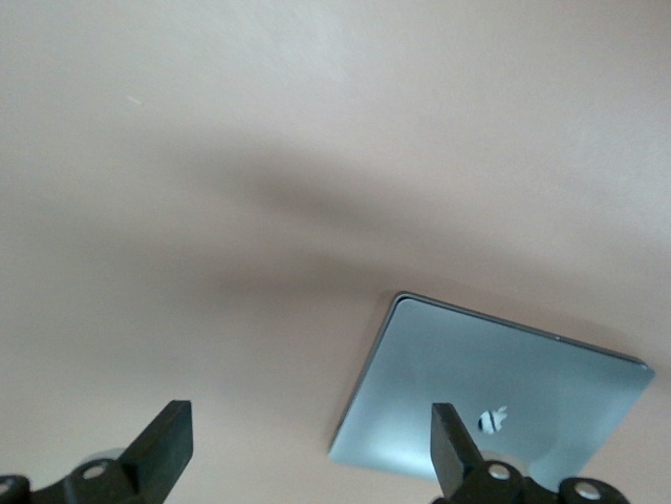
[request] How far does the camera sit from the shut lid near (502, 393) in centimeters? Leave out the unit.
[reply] 42.6
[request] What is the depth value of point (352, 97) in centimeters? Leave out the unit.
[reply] 30.9
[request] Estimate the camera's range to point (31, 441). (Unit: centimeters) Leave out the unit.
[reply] 39.4
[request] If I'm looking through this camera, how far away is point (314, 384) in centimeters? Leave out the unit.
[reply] 40.4
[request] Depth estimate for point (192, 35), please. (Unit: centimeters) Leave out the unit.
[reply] 28.4
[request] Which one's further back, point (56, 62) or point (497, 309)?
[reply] point (497, 309)
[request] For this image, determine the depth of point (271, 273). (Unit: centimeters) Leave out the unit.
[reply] 35.6
